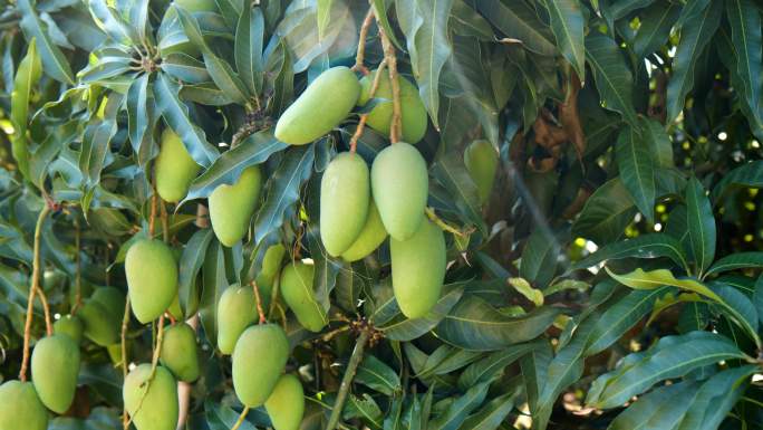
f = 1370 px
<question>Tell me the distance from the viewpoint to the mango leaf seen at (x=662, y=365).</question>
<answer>It's 141 centimetres away.</answer>
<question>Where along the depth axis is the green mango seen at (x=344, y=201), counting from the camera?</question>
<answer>135 centimetres.</answer>
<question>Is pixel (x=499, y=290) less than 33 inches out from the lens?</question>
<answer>no</answer>
